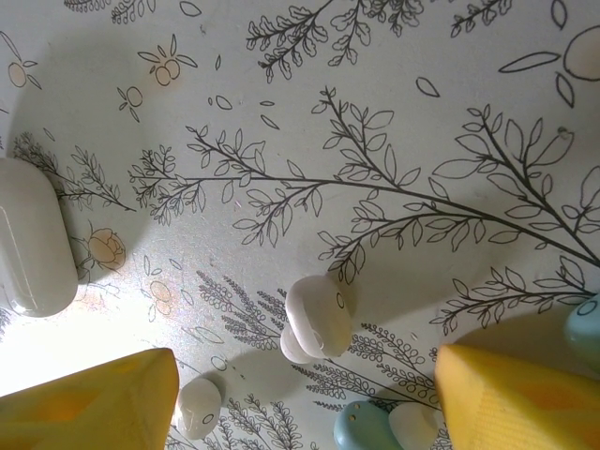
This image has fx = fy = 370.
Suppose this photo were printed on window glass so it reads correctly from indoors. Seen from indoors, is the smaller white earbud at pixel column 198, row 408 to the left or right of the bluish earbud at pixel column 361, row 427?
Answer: left
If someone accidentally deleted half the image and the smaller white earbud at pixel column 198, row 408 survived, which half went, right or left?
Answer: right
